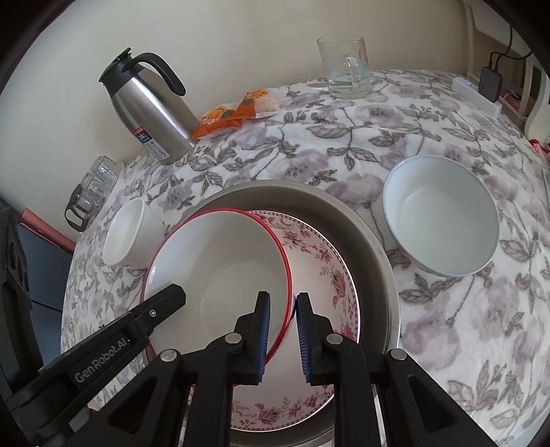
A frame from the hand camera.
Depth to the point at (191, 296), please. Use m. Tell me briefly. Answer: The point at (191, 296) sits 0.163 m from the camera.
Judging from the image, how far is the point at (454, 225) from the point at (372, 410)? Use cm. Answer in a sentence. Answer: The vector from the point at (454, 225) to the point at (372, 410) has a length of 18.8 cm.
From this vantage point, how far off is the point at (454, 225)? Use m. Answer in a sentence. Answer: The point at (454, 225) lies at roughly 0.148 m from the camera.
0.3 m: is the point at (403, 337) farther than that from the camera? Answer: No
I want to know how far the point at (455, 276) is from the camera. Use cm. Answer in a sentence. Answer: The point at (455, 276) appears at a camera distance of 10.7 cm.
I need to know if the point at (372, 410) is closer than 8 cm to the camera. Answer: Yes
